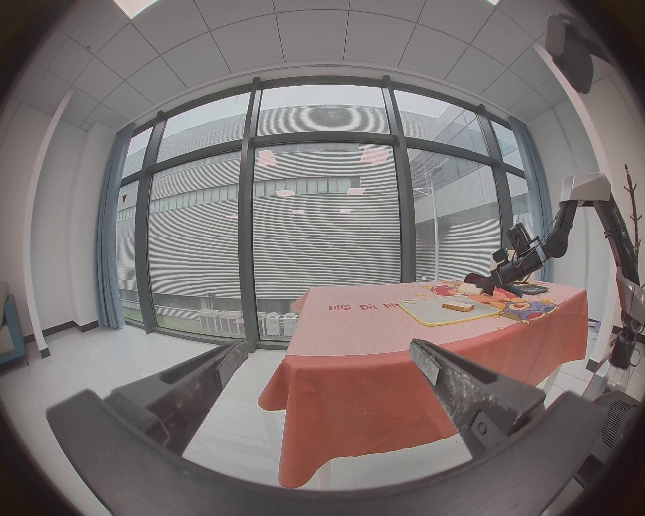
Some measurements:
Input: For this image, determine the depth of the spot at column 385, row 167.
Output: 1.56 m
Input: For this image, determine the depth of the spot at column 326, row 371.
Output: 0.23 m
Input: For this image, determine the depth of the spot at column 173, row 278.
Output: 1.60 m
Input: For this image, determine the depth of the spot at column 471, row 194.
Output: 1.53 m
